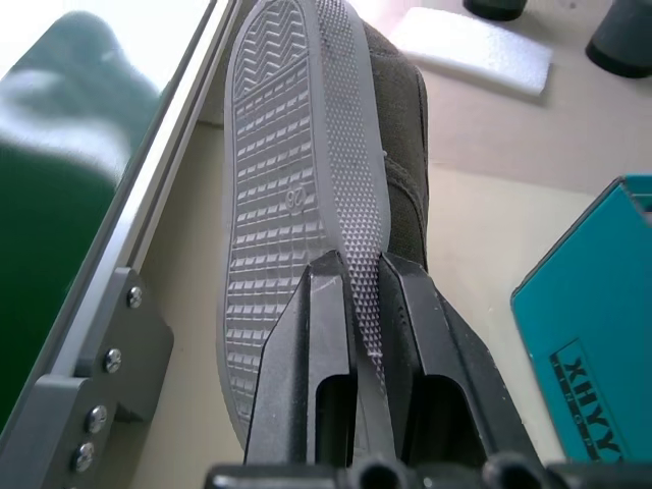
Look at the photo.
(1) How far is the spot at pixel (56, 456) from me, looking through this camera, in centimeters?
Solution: About 9.8 cm.
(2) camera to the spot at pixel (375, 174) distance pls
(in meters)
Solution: The camera is 0.108 m from the spot at pixel (375, 174).
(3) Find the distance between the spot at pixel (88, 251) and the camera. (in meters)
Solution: That's 0.139 m.
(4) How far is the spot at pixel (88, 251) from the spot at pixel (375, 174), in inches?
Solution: That's roughly 4.1 in.
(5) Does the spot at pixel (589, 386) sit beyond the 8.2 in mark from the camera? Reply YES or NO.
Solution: NO.
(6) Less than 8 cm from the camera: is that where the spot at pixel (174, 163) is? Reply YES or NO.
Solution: NO.
